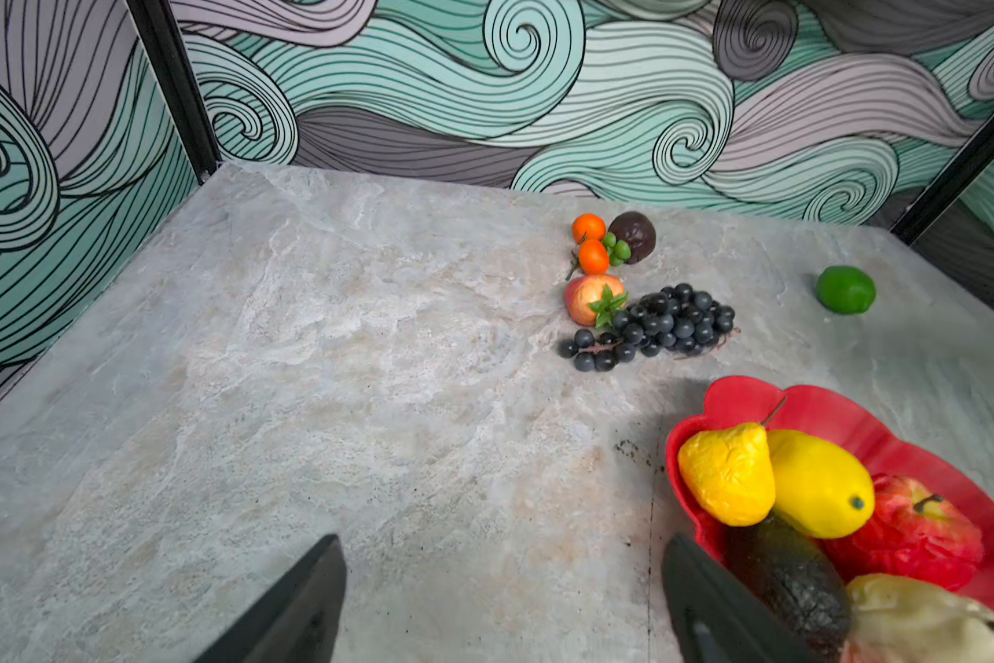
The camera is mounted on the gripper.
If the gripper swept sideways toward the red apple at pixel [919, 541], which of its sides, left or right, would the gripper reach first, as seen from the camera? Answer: left
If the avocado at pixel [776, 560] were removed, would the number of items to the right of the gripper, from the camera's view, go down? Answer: yes
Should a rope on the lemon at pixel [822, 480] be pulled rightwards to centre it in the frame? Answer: no
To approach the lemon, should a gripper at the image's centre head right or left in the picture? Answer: right
